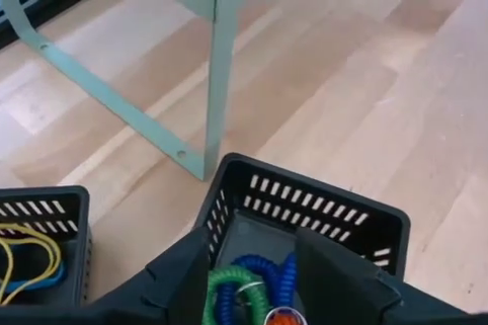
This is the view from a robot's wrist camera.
The lateral correction needed for the small black slotted plastic basket at (48, 209) is to the left.
The small black slotted plastic basket at (48, 209) lies ahead of the gripper tips, along the gripper axis, by 8 centimetres.
